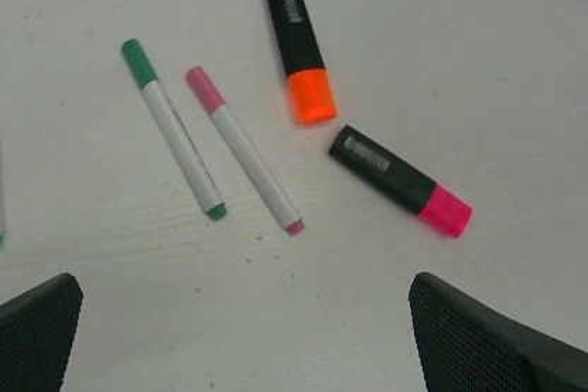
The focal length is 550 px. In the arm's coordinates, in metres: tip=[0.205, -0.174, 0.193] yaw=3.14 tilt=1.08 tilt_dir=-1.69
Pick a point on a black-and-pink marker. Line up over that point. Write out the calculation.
Black-and-pink marker: at (375, 163)
Going straight down, the gripper lands at: (179, 335)
Gap right in the picture ≈ 0.121 m
Gap up in the picture ≈ 0.110 m
Picture right, in the arm's axes = (cos(yaw), sin(yaw)) = (cos(3.14), sin(3.14)) = (-1.000, 0.002)
Picture up, in the arm's axes = (-sin(yaw), cos(yaw)) = (-0.002, -1.000)
Move = gap right × picture right + gap up × picture up = 0.121 × (-1.000, 0.002) + 0.110 × (-0.002, -1.000) = (-0.121, -0.110) m
Goal = tip + move = (0.205, -0.174) + (-0.121, -0.110) = (0.084, -0.284) m
Distance to move = √((-0.121)² + (-0.110)²) = 0.164 m
Lined up already (within 0.02 m)? 0.164 ≥ 0.02, so no
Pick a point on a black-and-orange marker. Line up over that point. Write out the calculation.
Black-and-orange marker: at (298, 50)
Going straight down, the gripper lands at: (179, 335)
Gap right in the picture ≈ 0.068 m
Gap up in the picture ≈ 0.182 m
Picture right, in the arm's axes = (cos(yaw), sin(yaw)) = (cos(3.14), sin(3.14)) = (-1.000, 0.002)
Picture up, in the arm's axes = (-sin(yaw), cos(yaw)) = (-0.002, -1.000)
Move = gap right × picture right + gap up × picture up = 0.068 × (-1.000, 0.002) + 0.182 × (-0.002, -1.000) = (-0.068, -0.182) m
Goal = tip + move = (0.205, -0.174) + (-0.068, -0.182) = (0.137, -0.356) m
Distance to move = √((-0.068)² + (-0.182)²) = 0.194 m
Lined up already (within 0.02 m)? 0.194 ≥ 0.02, so no
